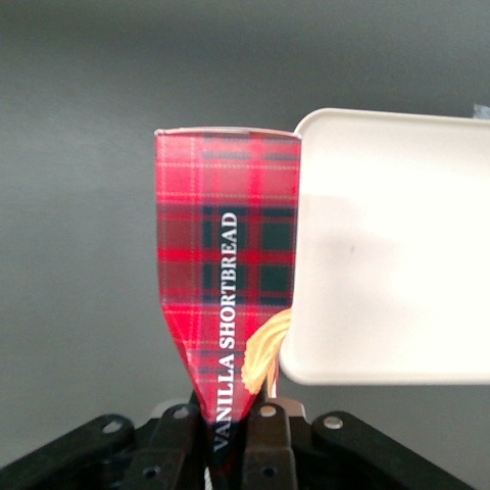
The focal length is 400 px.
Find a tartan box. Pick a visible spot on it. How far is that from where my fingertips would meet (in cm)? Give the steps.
Where the fingertips would meet: at (230, 377), depth ~ 16.3 cm
Tartan box: at (227, 183), depth ~ 10.3 cm
Forward = object depth - fingertip depth = 10.3 - 16.3 = -6.0 cm
Right of the fingertips ~ 0.4 cm
Down from the fingertips ~ -7.0 cm
Distance = sqrt(forward**2 + right**2 + down**2) = sqrt((-6.0)**2 + 0.4**2 + (-7.0)**2) = 9.2 cm
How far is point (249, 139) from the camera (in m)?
0.102
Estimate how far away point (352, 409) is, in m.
0.419
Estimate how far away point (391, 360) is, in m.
0.413
